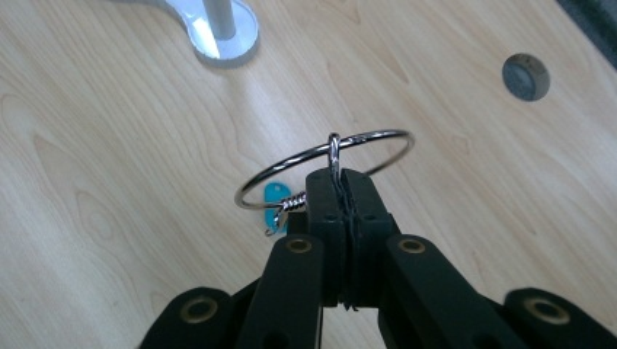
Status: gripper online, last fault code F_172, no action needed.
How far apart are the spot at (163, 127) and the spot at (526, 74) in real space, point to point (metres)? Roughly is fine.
0.34
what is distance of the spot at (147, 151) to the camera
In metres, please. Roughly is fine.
0.25
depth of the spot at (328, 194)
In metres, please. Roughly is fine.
0.09
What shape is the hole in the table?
Round, like a circle
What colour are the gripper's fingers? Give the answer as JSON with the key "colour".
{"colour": "black"}
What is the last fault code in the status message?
The last fault code is F_172.
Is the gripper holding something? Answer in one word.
Yes
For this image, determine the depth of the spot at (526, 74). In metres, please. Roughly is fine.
0.30
